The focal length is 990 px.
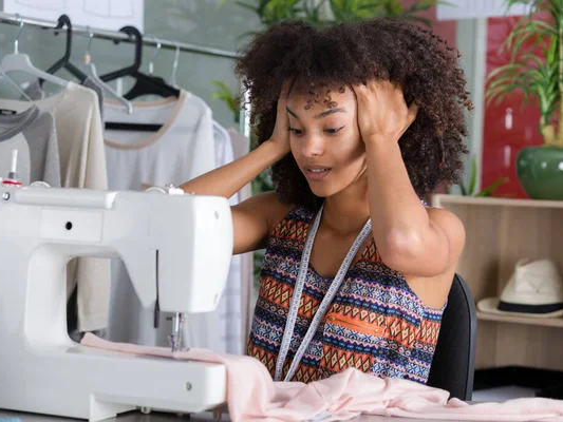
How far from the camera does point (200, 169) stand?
9.77ft

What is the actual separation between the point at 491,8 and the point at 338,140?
2.03 m

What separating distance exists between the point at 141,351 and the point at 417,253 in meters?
0.52

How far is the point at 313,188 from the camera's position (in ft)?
6.19

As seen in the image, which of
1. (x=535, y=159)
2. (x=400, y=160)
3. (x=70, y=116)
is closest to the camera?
(x=400, y=160)

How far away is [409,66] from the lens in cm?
186

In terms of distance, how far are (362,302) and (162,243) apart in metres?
0.51

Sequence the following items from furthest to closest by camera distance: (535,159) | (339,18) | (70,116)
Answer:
(339,18), (535,159), (70,116)

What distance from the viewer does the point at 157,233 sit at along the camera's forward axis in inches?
57.5

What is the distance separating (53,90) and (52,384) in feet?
6.00

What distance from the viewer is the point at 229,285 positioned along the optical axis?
3.12m

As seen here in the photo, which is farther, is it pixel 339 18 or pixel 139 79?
pixel 339 18

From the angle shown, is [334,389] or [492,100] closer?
[334,389]

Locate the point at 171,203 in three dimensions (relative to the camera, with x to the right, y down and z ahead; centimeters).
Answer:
(-16, -1, 145)

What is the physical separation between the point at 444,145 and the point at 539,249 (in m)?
1.92

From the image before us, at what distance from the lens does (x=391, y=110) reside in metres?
1.89

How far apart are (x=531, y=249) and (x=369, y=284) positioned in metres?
2.09

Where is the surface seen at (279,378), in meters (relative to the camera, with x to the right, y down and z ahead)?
(0.00, 0.31, 1.86)

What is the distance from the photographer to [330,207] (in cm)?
203

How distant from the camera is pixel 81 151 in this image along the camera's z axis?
2.66 metres

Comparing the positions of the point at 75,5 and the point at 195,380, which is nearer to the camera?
the point at 195,380

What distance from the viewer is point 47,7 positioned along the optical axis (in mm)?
2856

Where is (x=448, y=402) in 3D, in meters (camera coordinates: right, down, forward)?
(0.28, 0.32, 1.64)
